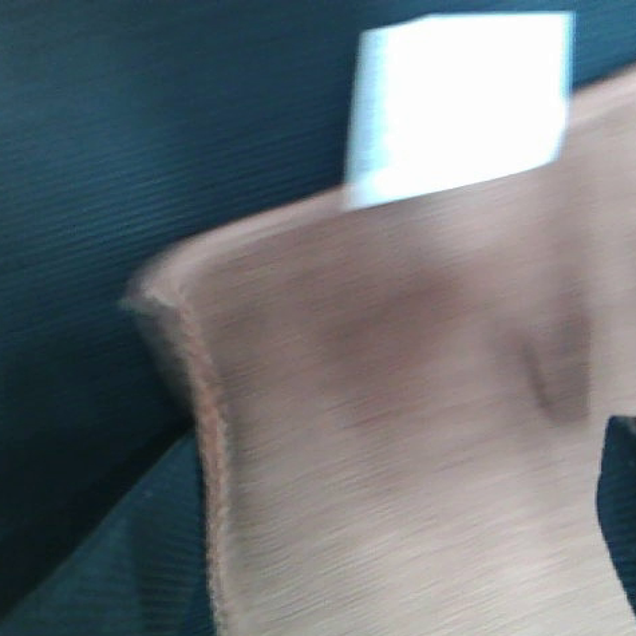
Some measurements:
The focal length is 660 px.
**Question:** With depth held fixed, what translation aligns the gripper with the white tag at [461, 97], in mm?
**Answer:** The end effector points straight at the white tag at [461, 97] after shifting 11 millimeters to the right and 63 millimeters up.

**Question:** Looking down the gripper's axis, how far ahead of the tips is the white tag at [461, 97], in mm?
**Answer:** Moving straight along its axis, the tool tip reaches the level of the white tag at [461, 97] after 27 millimeters.

